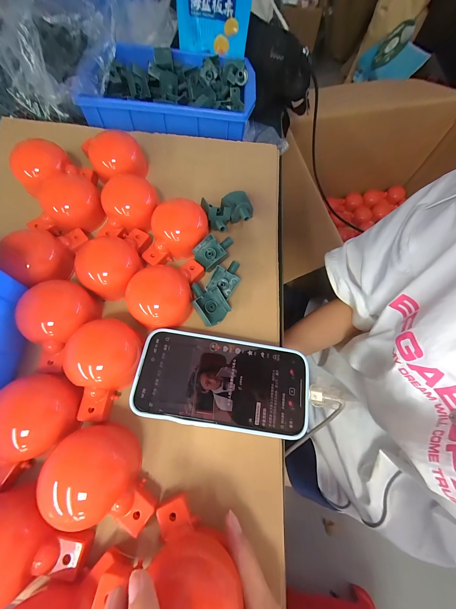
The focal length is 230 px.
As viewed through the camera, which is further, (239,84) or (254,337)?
(239,84)

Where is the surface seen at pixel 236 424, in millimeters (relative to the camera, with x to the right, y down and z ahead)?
(7, 99, 192)

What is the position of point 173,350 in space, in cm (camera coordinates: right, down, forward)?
(-4.9, 4.2, 21.2)

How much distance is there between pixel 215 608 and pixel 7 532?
0.462ft

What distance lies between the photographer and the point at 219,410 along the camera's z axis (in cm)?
19.6

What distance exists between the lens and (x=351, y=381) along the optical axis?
360mm

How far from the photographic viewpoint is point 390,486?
312 millimetres

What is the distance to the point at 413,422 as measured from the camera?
0.241 metres

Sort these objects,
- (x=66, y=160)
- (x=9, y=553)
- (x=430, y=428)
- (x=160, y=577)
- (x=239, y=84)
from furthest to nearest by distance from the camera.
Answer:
1. (x=239, y=84)
2. (x=66, y=160)
3. (x=430, y=428)
4. (x=9, y=553)
5. (x=160, y=577)

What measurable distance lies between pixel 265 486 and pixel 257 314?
0.146 m

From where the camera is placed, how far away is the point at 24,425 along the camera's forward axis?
0.579 feet

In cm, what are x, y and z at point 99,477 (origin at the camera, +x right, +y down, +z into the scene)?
(-9.2, 12.4, 16.7)

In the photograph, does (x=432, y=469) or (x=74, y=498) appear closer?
(x=74, y=498)

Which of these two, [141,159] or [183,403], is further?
[141,159]

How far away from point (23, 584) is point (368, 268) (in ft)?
1.287

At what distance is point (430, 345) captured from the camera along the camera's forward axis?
0.207 m

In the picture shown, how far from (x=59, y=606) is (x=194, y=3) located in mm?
661

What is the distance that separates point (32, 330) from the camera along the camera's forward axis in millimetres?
201

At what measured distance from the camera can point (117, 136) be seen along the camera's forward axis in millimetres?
275

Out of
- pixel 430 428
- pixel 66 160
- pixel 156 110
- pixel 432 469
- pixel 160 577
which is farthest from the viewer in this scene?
pixel 156 110

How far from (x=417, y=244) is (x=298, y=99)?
43.5 cm

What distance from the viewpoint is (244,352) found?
21.6cm

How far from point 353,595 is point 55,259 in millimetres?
1137
